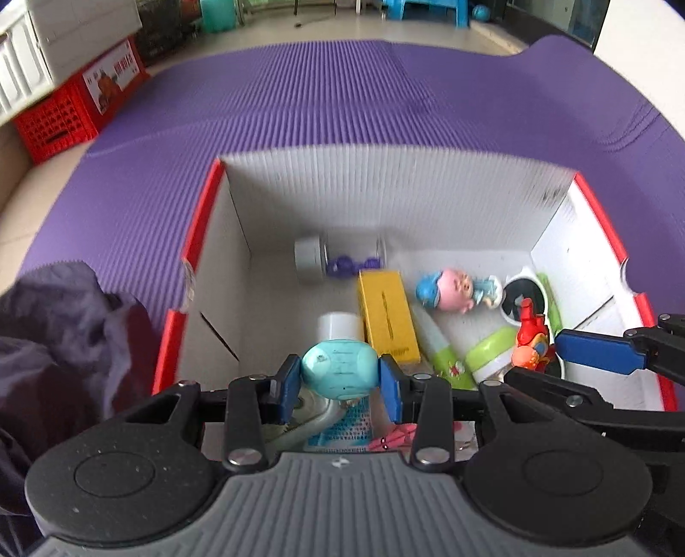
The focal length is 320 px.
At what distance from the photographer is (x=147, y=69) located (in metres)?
0.672

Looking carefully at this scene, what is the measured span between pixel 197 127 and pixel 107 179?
0.158 m

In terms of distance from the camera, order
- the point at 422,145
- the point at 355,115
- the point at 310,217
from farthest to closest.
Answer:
the point at 355,115 > the point at 422,145 > the point at 310,217

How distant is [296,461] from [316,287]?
203 millimetres

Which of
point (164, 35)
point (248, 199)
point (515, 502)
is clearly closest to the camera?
point (515, 502)

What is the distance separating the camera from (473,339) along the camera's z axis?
23.6cm

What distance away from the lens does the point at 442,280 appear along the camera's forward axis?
22.8 centimetres

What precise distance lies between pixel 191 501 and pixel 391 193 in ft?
0.715

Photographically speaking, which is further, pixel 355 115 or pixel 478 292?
pixel 355 115

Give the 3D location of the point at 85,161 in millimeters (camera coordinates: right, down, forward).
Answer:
(-446, -216, 401)

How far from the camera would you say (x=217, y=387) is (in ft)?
0.573

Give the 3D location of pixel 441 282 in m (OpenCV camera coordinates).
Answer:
(0.075, -0.001, 0.228)

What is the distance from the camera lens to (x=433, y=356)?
213 mm

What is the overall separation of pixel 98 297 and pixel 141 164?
0.269 meters

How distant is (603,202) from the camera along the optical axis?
0.334 metres

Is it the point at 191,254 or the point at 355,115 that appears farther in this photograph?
the point at 355,115

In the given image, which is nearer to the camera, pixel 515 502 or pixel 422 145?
pixel 515 502

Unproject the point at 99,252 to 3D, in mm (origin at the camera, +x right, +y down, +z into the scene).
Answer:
(-271, -36, 289)

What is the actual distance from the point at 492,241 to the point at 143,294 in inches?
12.85

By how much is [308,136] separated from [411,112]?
0.165 metres

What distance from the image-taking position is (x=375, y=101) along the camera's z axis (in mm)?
437

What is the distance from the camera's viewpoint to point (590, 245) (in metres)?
0.187

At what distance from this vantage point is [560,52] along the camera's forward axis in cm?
50.2
